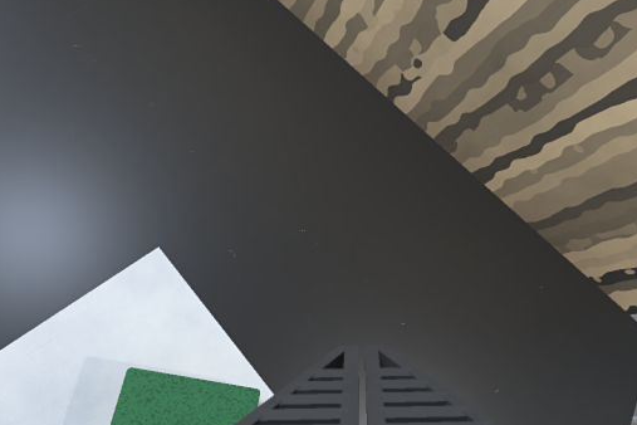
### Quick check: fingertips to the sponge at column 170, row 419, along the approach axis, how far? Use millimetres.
194 millimetres

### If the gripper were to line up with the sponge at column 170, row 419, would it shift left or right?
left

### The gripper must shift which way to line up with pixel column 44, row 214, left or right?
left

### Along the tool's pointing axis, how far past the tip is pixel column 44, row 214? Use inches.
10.4 inches

